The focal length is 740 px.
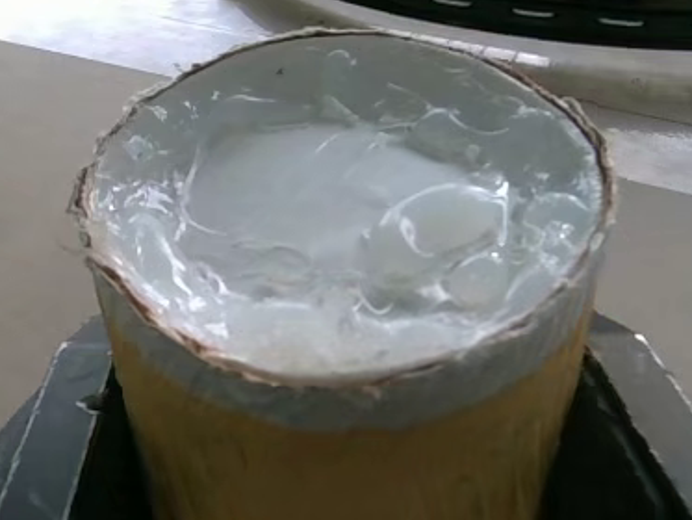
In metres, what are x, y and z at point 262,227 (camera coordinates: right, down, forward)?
(-0.008, -0.003, 0.068)

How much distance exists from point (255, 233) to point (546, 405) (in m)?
0.030

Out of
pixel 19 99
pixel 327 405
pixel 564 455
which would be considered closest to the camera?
pixel 327 405

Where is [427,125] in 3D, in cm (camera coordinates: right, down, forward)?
(0.8, -1.4, 7.6)

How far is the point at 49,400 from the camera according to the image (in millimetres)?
69

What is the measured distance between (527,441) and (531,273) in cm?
1.6

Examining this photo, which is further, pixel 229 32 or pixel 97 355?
pixel 229 32

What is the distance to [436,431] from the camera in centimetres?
6.0

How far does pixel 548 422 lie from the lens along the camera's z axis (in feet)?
0.227

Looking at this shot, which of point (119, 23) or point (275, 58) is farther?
point (119, 23)

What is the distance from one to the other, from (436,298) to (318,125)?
0.025 m

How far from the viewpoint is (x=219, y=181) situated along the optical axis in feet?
0.233

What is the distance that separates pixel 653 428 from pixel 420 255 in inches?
1.01

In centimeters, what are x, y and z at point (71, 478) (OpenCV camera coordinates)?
(-2.3, 1.9, 6.0)

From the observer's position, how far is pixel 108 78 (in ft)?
0.729

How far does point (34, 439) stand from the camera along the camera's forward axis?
0.064 m

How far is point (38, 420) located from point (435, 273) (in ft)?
0.128

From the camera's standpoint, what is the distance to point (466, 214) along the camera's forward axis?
0.069m

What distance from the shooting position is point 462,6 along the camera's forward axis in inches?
8.47

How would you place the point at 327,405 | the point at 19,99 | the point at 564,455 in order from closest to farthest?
the point at 327,405 → the point at 564,455 → the point at 19,99

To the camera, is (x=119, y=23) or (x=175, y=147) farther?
(x=119, y=23)

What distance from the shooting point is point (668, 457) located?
0.065 metres
